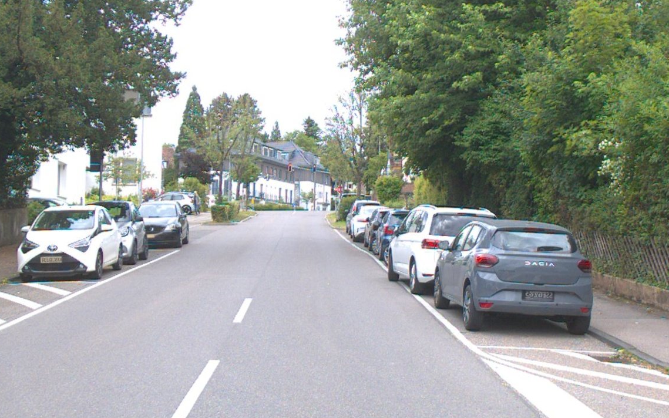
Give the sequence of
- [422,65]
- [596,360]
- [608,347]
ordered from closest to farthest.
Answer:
[596,360] → [608,347] → [422,65]

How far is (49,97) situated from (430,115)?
41.3 ft

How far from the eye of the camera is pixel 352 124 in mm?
55215

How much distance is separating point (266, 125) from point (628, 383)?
6179cm

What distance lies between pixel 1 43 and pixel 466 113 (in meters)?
14.6

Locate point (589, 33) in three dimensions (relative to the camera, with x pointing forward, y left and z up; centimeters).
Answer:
(2110, -565, 371)

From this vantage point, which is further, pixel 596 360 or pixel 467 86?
pixel 467 86

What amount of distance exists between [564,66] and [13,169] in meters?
16.6

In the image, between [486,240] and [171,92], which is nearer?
[486,240]

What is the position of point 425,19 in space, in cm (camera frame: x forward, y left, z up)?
(2725, -261, 518)

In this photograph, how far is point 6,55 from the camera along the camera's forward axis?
24.6 m

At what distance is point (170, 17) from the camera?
30506 millimetres

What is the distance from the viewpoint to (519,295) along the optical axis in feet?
42.4

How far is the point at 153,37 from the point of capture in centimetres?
2940

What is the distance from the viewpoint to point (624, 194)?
17.8 metres

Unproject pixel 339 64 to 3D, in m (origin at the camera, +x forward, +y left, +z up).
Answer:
(35.99, -0.19, 5.22)

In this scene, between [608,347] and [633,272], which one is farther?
[633,272]

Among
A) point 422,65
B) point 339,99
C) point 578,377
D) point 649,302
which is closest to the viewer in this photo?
point 578,377

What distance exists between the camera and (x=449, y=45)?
28.0 metres

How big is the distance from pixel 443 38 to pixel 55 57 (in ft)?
35.9

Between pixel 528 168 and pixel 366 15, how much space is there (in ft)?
30.7

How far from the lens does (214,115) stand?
55.3 meters

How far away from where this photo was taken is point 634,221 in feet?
56.6
